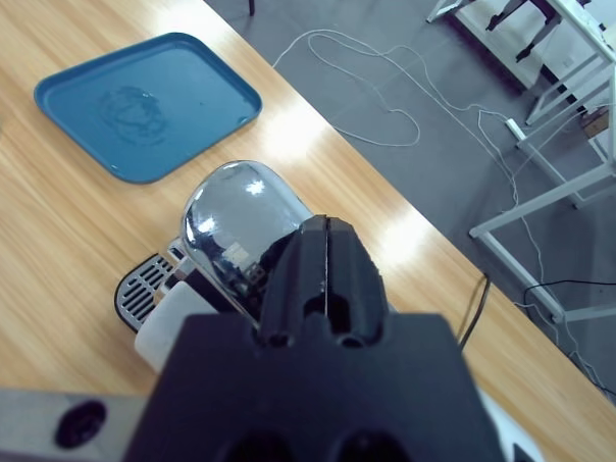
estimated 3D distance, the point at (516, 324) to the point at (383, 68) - 6.8 ft
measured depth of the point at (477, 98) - 8.2 ft
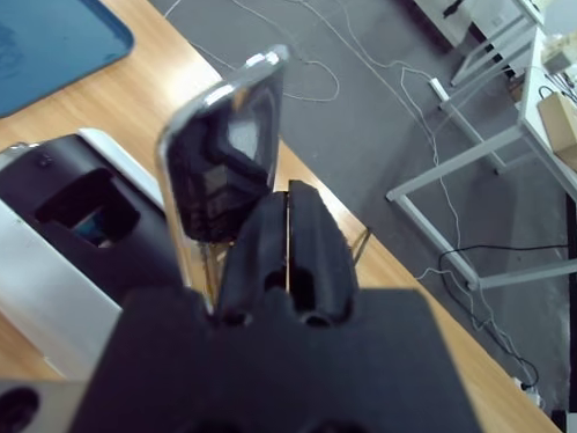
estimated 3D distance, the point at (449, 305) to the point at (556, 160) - 2.9 ft
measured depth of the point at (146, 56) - 1.6 ft
